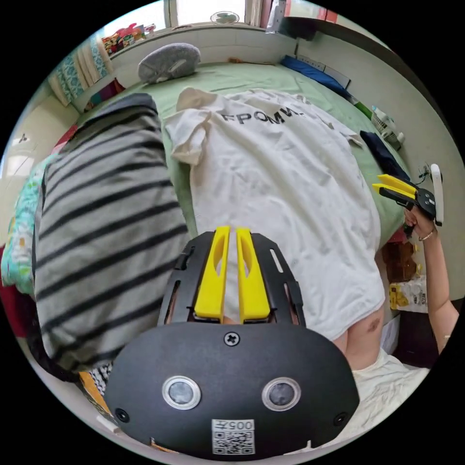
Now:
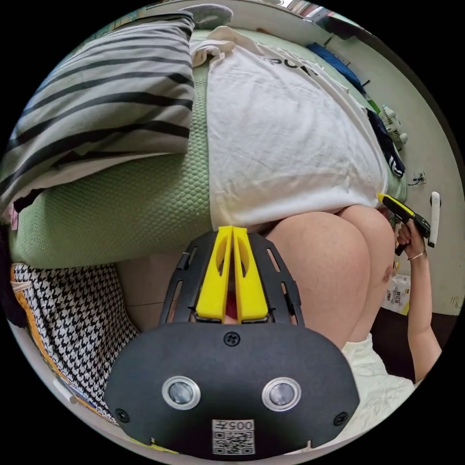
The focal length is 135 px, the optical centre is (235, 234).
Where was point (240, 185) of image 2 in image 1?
hidden
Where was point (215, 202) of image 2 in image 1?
hidden
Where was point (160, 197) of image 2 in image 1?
hidden
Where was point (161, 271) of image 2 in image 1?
hidden
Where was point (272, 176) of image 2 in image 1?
hidden
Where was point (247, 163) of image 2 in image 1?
hidden
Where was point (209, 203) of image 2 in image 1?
hidden
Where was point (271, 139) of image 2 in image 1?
hidden
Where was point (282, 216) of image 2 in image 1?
hidden
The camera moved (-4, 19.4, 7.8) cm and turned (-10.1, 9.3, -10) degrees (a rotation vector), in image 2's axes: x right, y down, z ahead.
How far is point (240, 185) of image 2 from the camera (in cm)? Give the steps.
Same point in image 1: hidden, so can't triangulate
Estimated depth ~ 18.2 cm
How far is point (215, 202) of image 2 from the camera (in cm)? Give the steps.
Same point in image 1: hidden, so can't triangulate
Estimated depth ~ 18.0 cm
